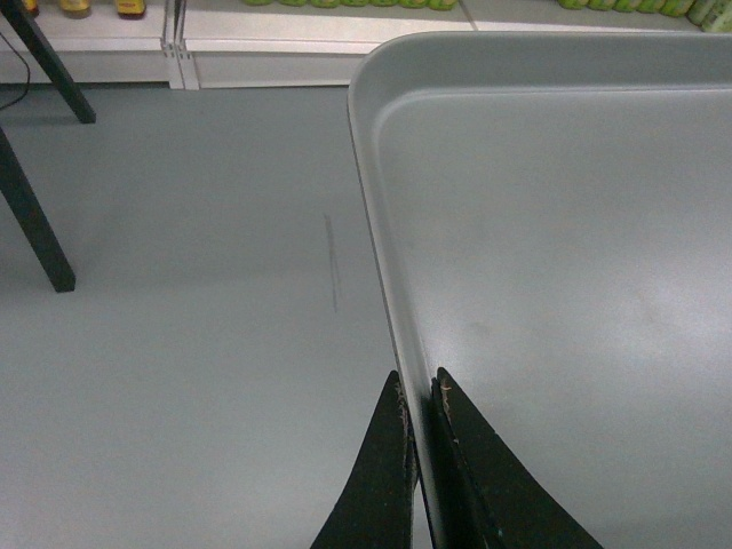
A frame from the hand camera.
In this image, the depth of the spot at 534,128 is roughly 15 centimeters.
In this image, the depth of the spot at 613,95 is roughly 16 centimeters.
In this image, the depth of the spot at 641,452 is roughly 10 centimeters.
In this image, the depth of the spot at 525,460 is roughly 10 centimeters.
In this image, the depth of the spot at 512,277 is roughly 12 centimeters.
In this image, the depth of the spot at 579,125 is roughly 15 centimeters.
